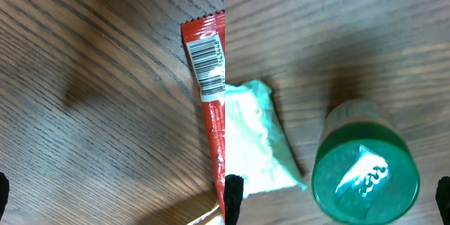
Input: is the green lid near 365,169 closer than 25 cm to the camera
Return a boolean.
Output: true
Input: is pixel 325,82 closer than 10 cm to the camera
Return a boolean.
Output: false
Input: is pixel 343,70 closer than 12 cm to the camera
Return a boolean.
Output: false
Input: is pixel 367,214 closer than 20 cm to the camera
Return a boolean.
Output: true
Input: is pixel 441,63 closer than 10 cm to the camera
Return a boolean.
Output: false
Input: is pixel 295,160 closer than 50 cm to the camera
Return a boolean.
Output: true
